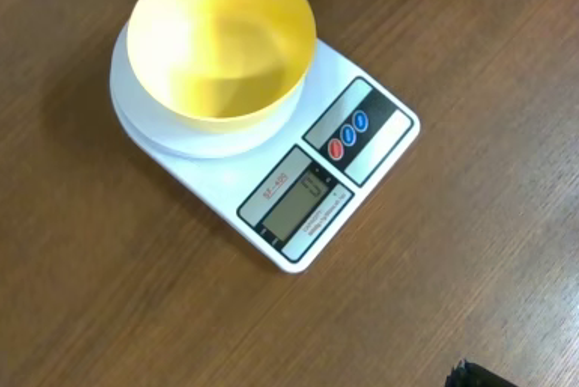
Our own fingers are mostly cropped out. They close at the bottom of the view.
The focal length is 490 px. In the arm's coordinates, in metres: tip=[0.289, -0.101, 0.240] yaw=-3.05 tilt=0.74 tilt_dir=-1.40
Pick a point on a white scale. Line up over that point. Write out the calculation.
White scale: pixel (286, 175)
Going straight down, the gripper lands at: (249, 364)
Offset right in the picture ~ 0.028 m
Offset up in the picture ~ 0.129 m
Picture right, in the arm's axes = (cos(yaw), sin(yaw)) = (cos(-3.05), sin(-3.05)) = (-0.996, -0.091)
Picture up, in the arm's axes = (-sin(yaw), cos(yaw)) = (0.091, -0.996)
Move = offset right * picture right + offset up * picture up = 0.028 * (-0.996, -0.091) + 0.129 * (0.091, -0.996) = (-0.016, -0.131) m
New position = tip + move = (0.289, -0.101) + (-0.016, -0.131) = (0.273, -0.232) m
Distance to move = sqrt((-0.016)**2 + (-0.131)**2) = 0.132 m
Already lined up (within 0.02 m)? 0.132 >= 0.02, so no
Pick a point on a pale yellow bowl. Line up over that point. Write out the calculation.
Pale yellow bowl: pixel (221, 33)
Going straight down, the gripper lands at: (249, 364)
Offset right in the picture ~ -0.017 m
Offset up in the picture ~ 0.230 m
Picture right, in the arm's axes = (cos(yaw), sin(yaw)) = (cos(-3.05), sin(-3.05)) = (-0.996, -0.091)
Picture up, in the arm's axes = (-sin(yaw), cos(yaw)) = (0.091, -0.996)
Move = offset right * picture right + offset up * picture up = -0.017 * (-0.996, -0.091) + 0.230 * (0.091, -0.996) = (0.038, -0.228) m
New position = tip + move = (0.289, -0.101) + (0.038, -0.228) = (0.327, -0.329) m
Distance to move = sqrt(0.038**2 + (-0.228)**2) = 0.231 m
Already lined up (within 0.02 m)? 0.231 >= 0.02, so no
